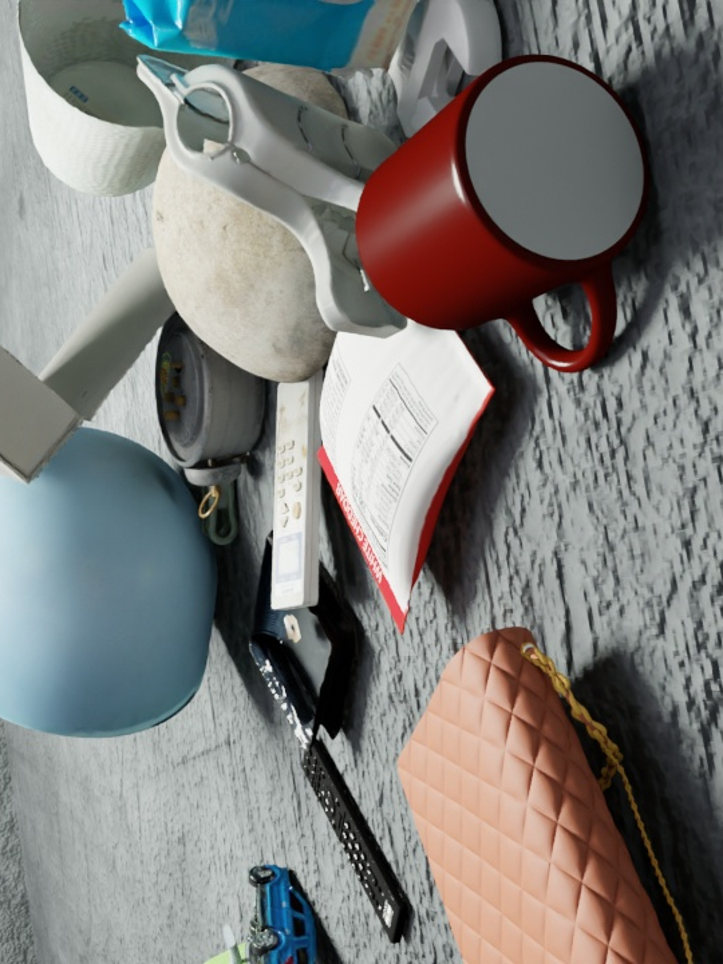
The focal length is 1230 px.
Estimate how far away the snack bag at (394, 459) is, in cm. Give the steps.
Endpoints: (417, 324), (398, 630)
True span ≈ 14.4 cm
Span in the image = √((417 - 398)² + (630 - 324)²) = 307 px
Distance from the camera = focal length × true span / span in the image = 1230 × 14.4 / 307 = 57.7 cm
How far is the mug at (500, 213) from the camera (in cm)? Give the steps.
Endpoints: (546, 55), (546, 365)
True span ≈ 11.0 cm
Span in the image = 365 - 55 = 310 px
Distance from the camera = focal length × true span / span in the image = 1230 × 11.0 / 310 = 43.6 cm
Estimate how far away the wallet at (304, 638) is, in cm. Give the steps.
Endpoints: (326, 572), (298, 737)
True span ≈ 10.2 cm
Span in the image = √((326 - 298)² + (737 - 572)²) = 167 px
Distance from the camera = focal length × true span / span in the image = 1230 × 10.2 / 167 = 75.1 cm
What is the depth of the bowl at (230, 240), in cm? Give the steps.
Endpoints: (268, 65), (250, 374)
True span ≈ 17.1 cm
Span in the image = √((268 - 250)² + (374 - 65)²) = 310 px
Distance from the camera = focal length × true span / span in the image = 1230 × 17.1 / 310 = 67.8 cm
